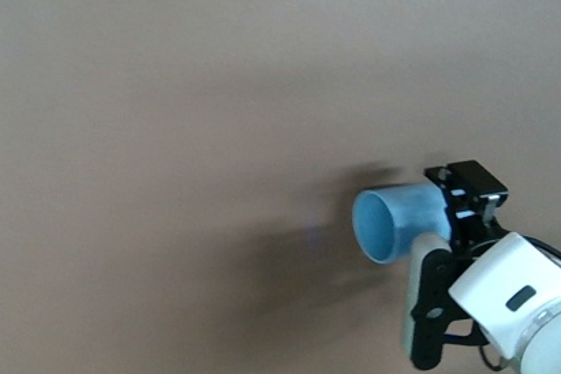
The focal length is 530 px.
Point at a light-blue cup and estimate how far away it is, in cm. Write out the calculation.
Position in the image: (391, 216)
Edges: (394, 188), (407, 255)
Size in pixels = √((407 - 394)² + (255 - 188)²) = 68 px
Physical size ≈ 6.7 cm
Depth = focal length · physical size / size in pixels = 530 · 6.7 / 68 = 52.2 cm
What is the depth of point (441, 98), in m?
0.571
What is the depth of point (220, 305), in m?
0.585
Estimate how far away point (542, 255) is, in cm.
38.1
